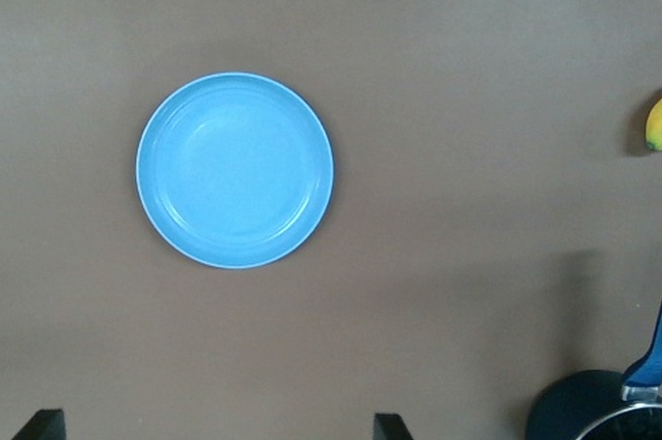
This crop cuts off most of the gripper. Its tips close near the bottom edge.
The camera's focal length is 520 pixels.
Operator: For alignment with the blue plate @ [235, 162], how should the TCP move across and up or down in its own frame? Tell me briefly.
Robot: Go 0.009 m to the left and 0.091 m up.
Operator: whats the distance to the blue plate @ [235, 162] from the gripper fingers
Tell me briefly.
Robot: About 0.406 m from the blue plate @ [235, 162].
